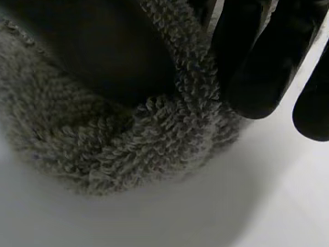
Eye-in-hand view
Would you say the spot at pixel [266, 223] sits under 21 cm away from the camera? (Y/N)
Y

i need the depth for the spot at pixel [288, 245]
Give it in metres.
roughly 0.147 m

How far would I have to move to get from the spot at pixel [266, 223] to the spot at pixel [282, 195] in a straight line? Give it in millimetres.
roughly 23 mm

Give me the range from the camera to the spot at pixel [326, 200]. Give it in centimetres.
roughly 17.9 cm

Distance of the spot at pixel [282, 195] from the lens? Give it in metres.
roughly 0.166 m

